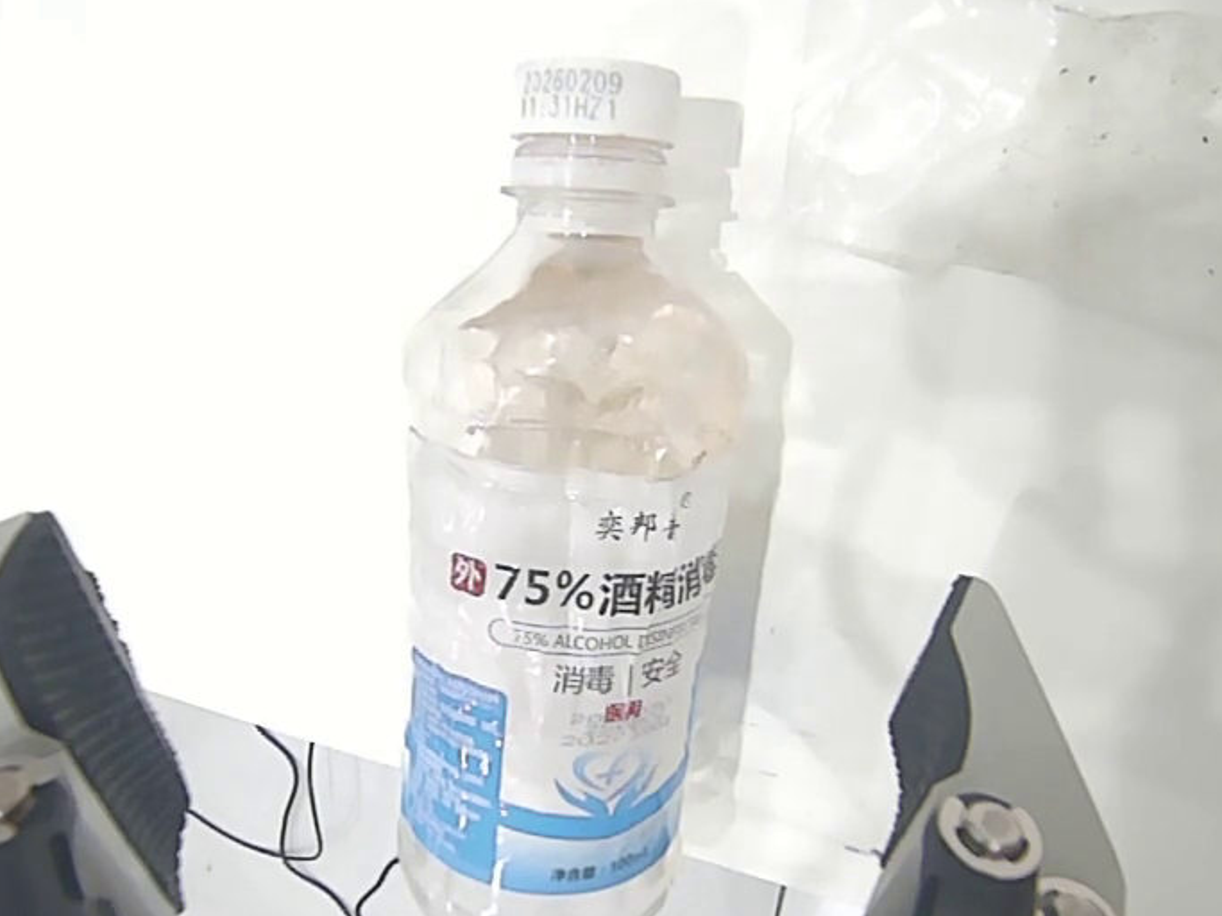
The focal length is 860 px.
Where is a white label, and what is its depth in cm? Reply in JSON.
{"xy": [555, 596], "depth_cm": 15.2}
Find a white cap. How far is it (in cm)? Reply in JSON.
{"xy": [619, 99], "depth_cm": 13.9}
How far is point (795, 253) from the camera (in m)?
0.172
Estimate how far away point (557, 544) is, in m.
0.150
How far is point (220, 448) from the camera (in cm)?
25.7
